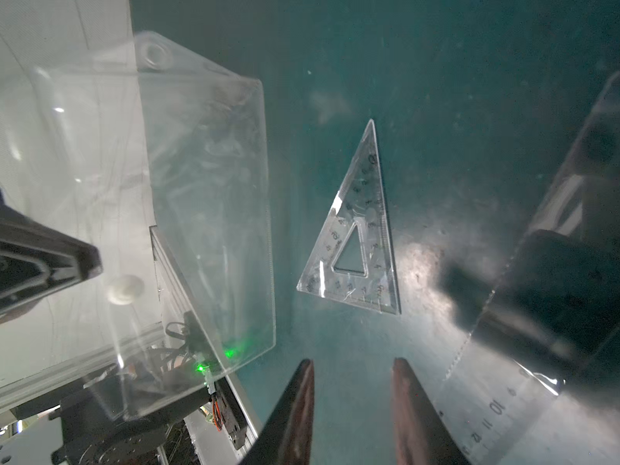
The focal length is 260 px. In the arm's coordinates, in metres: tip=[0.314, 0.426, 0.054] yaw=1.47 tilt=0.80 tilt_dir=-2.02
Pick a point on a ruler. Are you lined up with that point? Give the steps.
Ruler: at (364, 288)
Spot straight below the gripper: (407, 328)
Gap right in the picture ≈ -0.026 m
Gap up in the picture ≈ 0.010 m
Picture right, in the arm's axes = (cos(yaw), sin(yaw)) = (cos(1.47), sin(1.47)) = (0.101, 0.995)
Picture up, in the arm's axes = (-sin(yaw), cos(yaw)) = (-0.995, 0.101)
Move = gap right × picture right + gap up × picture up = -0.026 × (0.101, 0.995) + 0.010 × (-0.995, 0.101) = (-0.013, -0.025) m
Goal = tip + move = (0.314, 0.426) + (-0.013, -0.025) = (0.301, 0.401) m
Distance to move = √((-0.013)² + (-0.025)²) = 0.028 m
Lined up (within 0.02 m)? 0.028 ≥ 0.02, so no
